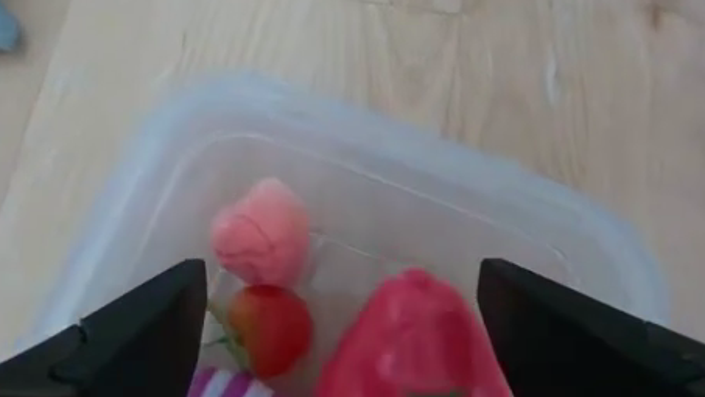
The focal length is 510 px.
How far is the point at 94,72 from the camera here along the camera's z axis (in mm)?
165

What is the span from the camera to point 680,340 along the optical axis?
7.4 centimetres

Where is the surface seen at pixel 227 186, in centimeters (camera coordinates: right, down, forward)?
(-4.0, -0.4, 15.9)

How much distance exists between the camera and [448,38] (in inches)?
7.01

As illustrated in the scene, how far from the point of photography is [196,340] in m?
0.096

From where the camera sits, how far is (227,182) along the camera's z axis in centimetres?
15.9

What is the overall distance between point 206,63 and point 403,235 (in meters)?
0.088

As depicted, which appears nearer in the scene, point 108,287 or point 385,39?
point 108,287

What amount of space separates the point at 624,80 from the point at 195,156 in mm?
147

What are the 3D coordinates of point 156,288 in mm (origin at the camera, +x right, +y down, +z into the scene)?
(-34, 16, 85)

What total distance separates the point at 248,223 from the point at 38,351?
7.2cm

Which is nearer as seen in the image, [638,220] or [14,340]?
[14,340]

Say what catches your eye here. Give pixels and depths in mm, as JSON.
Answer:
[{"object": "large red strawberry", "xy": [413, 379], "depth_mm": 122}, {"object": "small red strawberry", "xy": [271, 326], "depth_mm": 132}]

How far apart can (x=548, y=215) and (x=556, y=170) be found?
0.051ft

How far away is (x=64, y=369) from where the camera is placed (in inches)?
2.27

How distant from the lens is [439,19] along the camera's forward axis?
0.589ft

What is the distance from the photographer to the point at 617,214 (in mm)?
168
